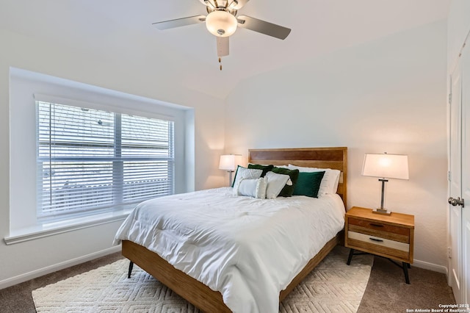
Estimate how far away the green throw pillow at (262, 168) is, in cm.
313.1
